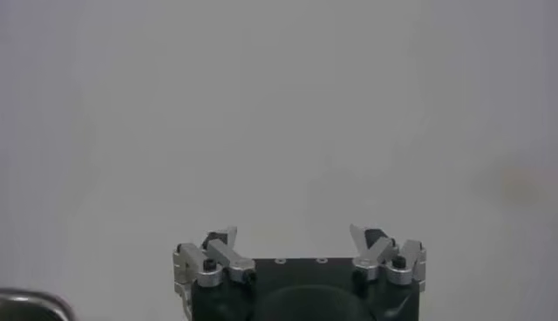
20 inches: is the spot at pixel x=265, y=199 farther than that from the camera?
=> nope
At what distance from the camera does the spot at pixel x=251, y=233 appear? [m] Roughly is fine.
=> 0.31 metres
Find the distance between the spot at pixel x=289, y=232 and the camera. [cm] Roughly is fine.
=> 31 centimetres
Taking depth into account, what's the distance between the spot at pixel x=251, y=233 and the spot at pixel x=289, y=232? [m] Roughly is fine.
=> 0.04 metres
